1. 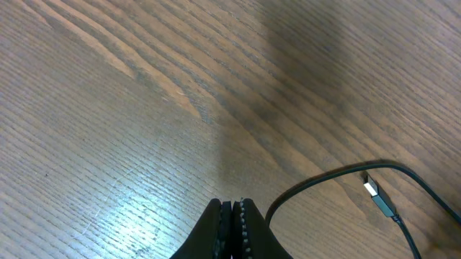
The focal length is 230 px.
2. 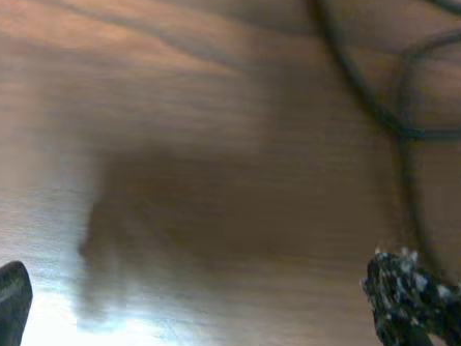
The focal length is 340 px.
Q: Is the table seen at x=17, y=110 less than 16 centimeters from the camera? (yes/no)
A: yes
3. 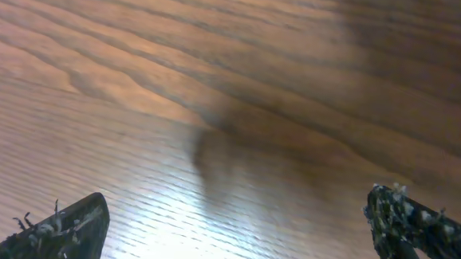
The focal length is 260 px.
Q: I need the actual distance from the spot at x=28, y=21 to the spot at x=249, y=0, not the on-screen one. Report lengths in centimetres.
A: 14.9 centimeters
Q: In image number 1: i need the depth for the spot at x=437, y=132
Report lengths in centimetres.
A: 20.3 centimeters
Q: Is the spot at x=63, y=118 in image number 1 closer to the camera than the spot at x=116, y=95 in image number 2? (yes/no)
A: no
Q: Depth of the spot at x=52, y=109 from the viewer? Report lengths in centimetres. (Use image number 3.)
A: 16.5 centimeters
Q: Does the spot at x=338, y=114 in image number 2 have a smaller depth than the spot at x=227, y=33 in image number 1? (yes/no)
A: yes
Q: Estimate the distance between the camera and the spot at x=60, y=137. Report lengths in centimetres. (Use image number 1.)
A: 17.5 centimeters
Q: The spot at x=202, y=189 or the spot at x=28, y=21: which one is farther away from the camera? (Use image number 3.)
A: the spot at x=28, y=21
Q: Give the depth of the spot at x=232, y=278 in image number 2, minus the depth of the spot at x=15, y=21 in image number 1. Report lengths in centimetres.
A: -4.6 centimeters
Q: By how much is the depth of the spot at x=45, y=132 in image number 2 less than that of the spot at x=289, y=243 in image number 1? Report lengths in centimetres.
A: 6.1 centimeters
